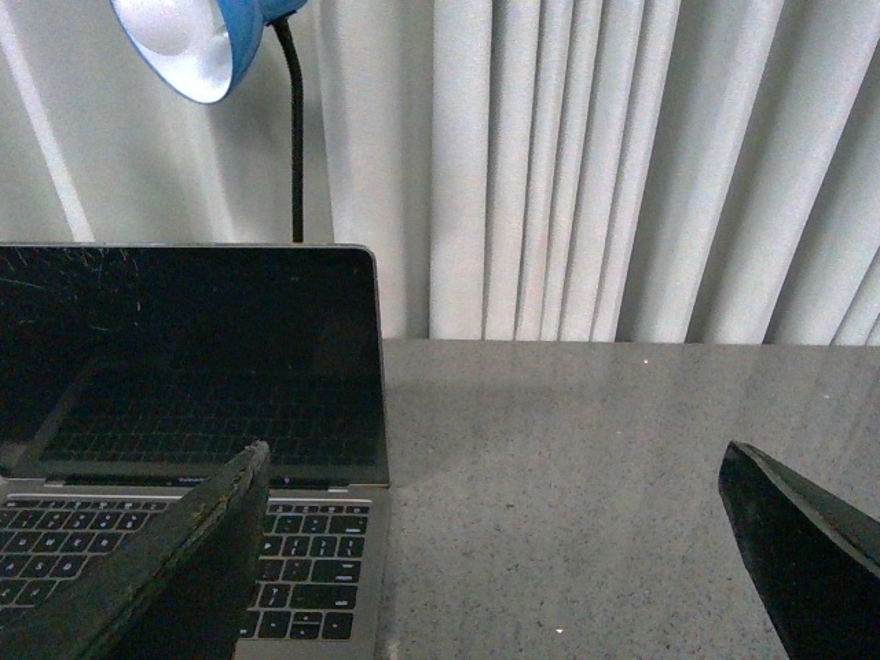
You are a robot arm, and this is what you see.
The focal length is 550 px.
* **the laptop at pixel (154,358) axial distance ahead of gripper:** 0.213 meters
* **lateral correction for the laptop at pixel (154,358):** Left
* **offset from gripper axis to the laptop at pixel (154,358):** Left 0.188 meters, down 0.113 meters
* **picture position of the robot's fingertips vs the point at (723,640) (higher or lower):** Higher
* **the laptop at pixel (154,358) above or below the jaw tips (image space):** Above
